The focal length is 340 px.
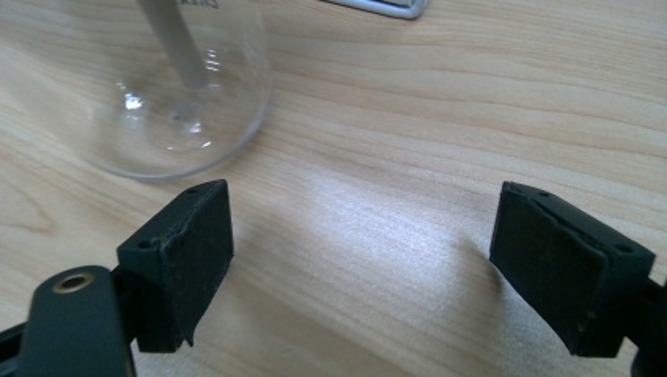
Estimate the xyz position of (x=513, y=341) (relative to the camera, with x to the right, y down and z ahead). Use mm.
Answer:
(50, 42, 93)

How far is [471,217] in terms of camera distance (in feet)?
0.365

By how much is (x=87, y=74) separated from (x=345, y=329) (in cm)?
14.8

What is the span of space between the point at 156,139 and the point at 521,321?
0.136m

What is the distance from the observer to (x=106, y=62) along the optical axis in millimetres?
148

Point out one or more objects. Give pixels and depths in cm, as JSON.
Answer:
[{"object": "jar", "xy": [158, 87], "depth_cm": 14.1}]

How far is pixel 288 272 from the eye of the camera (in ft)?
0.338

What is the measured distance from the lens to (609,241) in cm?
6.2

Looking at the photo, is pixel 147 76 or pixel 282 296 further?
pixel 147 76

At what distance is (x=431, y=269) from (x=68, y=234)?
116 millimetres

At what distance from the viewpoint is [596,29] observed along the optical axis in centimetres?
15.7

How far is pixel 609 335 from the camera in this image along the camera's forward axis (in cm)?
6.3

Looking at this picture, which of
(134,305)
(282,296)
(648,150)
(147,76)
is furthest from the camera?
(147,76)

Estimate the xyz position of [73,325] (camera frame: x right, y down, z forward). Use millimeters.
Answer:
(-38, 20, 50)

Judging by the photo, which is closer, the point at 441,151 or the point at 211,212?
the point at 211,212

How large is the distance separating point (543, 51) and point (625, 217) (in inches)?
3.16

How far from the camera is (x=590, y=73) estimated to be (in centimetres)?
14.3

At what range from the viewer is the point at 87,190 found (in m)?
0.117
